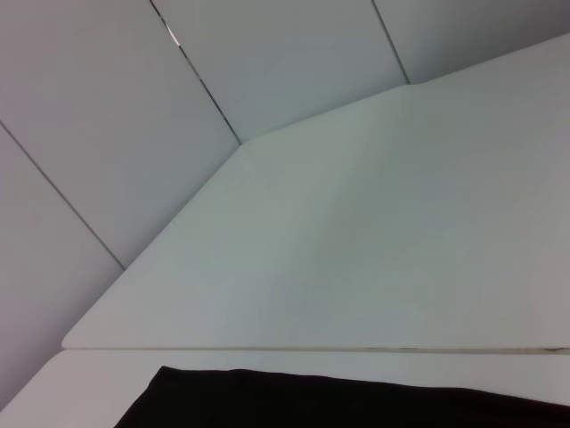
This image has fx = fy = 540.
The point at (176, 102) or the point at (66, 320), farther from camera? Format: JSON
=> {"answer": "point at (176, 102)"}
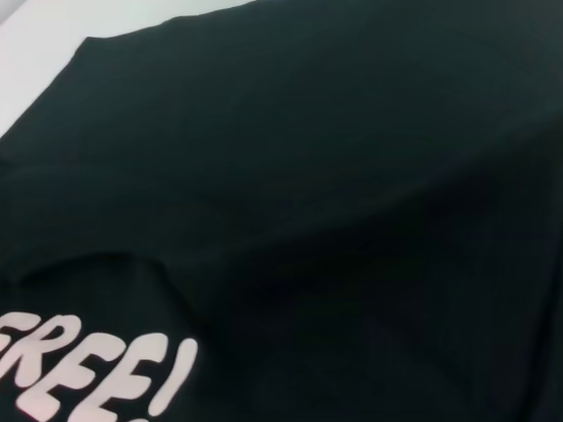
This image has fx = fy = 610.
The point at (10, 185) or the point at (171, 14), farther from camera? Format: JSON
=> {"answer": "point at (171, 14)"}
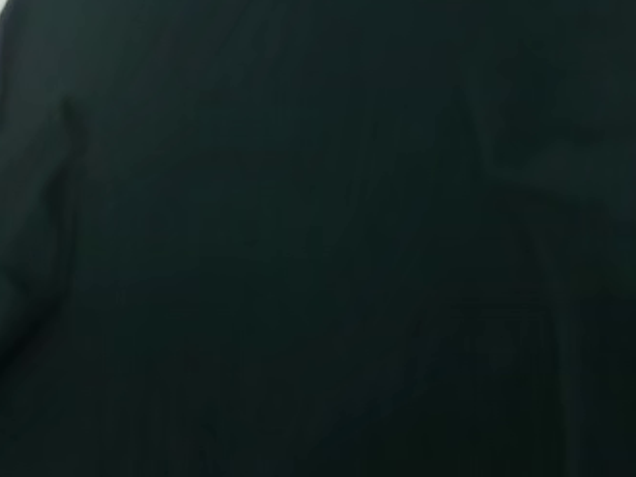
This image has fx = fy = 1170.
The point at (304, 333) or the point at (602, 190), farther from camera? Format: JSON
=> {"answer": "point at (304, 333)"}
